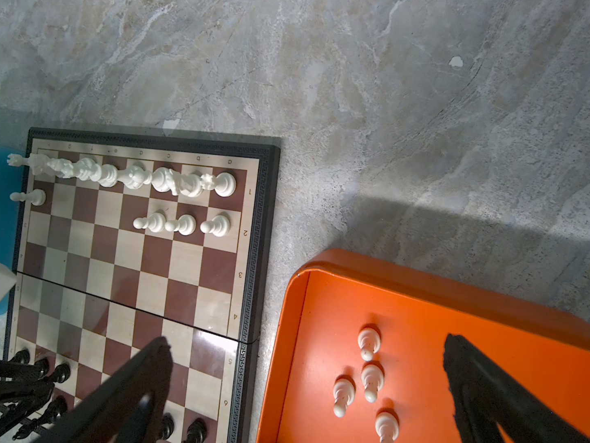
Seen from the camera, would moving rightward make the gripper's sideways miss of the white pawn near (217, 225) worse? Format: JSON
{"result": "yes"}
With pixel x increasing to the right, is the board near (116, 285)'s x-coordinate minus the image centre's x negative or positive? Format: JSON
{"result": "negative"}
